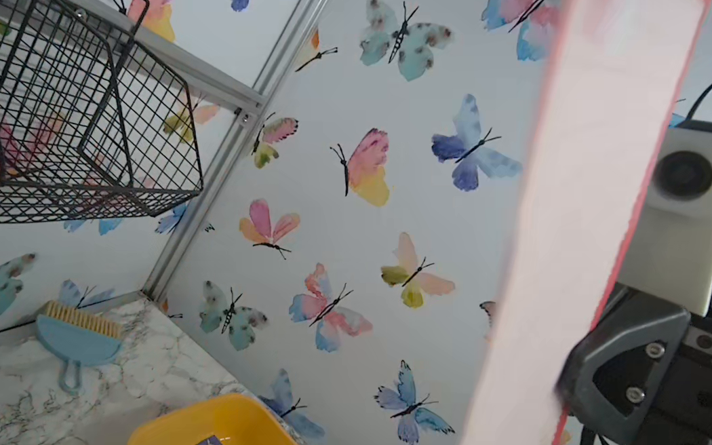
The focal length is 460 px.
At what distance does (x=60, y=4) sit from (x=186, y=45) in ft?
0.782

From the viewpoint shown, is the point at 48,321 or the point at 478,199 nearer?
the point at 48,321

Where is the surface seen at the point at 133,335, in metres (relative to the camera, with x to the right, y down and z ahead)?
(-0.361, 0.172, 0.691)

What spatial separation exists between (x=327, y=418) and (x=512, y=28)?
27.04 inches

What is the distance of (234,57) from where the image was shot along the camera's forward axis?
0.681 m

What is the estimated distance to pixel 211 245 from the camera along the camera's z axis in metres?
0.848

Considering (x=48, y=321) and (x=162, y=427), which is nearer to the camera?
(x=162, y=427)

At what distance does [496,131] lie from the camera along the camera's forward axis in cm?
74.9

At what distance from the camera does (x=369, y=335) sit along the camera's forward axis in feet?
2.657

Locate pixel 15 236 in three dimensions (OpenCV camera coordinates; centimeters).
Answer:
(-39.7, 1.5, 48.9)

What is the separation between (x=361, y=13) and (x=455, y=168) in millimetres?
283

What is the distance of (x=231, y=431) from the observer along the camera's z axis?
615mm

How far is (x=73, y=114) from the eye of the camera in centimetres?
45.7

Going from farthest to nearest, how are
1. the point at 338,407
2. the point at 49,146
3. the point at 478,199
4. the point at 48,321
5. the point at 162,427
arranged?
the point at 338,407
the point at 478,199
the point at 48,321
the point at 162,427
the point at 49,146

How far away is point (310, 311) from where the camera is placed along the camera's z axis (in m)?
0.826

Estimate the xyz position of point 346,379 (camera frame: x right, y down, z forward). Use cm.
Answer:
(-1.9, 27.1, 82.2)

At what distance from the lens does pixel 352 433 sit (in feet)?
2.712

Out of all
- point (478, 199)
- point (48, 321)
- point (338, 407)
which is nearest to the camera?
point (48, 321)

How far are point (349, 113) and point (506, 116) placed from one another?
0.247 meters

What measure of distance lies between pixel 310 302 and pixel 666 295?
2.121ft

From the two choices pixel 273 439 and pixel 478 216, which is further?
pixel 478 216

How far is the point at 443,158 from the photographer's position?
30.19 inches

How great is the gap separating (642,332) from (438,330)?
61.1 centimetres
